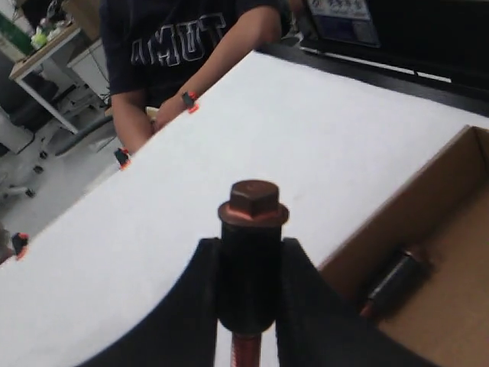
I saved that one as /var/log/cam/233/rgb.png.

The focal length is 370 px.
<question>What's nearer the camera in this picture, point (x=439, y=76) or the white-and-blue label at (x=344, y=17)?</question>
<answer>point (x=439, y=76)</answer>
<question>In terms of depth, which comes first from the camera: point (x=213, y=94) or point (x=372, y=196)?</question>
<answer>point (x=372, y=196)</answer>
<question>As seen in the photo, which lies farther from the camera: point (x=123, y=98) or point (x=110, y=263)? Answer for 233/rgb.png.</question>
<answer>point (x=123, y=98)</answer>
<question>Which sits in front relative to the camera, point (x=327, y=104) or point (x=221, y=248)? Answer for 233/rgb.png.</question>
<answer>point (x=221, y=248)</answer>
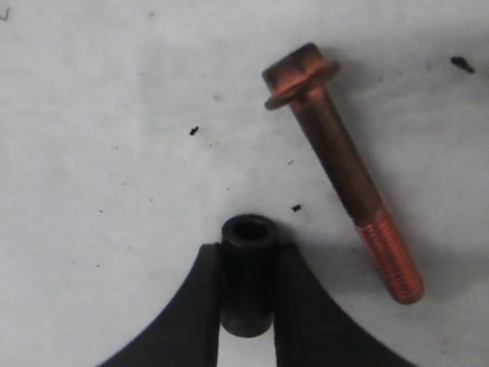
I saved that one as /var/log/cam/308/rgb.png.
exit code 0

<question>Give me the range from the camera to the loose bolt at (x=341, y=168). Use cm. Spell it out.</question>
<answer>nine centimetres</answer>
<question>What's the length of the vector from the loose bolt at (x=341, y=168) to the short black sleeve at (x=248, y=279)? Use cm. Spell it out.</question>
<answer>four centimetres</answer>
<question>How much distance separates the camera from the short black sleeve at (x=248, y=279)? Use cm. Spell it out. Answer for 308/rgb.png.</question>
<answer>ten centimetres</answer>
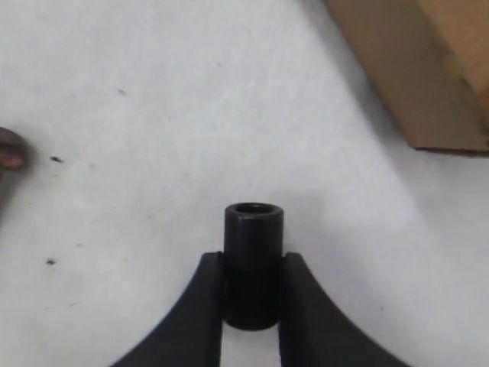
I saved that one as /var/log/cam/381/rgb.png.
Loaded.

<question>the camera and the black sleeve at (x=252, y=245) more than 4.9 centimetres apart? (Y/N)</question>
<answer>Y</answer>
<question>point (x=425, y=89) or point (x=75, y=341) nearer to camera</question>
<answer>point (x=425, y=89)</answer>
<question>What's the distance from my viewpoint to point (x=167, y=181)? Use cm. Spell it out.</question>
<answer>sixteen centimetres</answer>
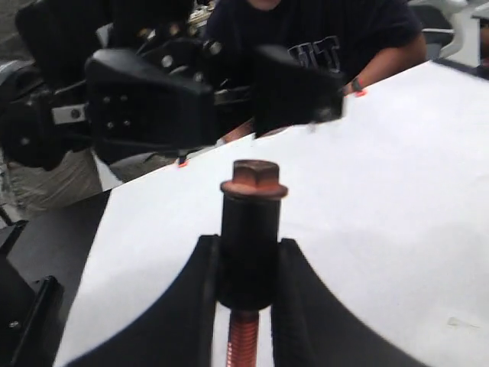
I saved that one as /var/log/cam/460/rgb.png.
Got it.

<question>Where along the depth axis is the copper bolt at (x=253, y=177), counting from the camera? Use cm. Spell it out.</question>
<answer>eleven centimetres</answer>
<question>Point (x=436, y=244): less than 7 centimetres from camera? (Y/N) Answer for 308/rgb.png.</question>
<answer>N</answer>
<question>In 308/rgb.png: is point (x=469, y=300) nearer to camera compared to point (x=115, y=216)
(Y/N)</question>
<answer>Y</answer>
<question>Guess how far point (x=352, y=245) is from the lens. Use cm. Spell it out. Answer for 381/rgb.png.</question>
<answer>sixteen centimetres</answer>
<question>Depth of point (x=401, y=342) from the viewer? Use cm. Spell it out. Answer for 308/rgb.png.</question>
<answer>eleven centimetres</answer>
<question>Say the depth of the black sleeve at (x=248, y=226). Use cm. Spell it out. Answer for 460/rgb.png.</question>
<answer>eleven centimetres</answer>
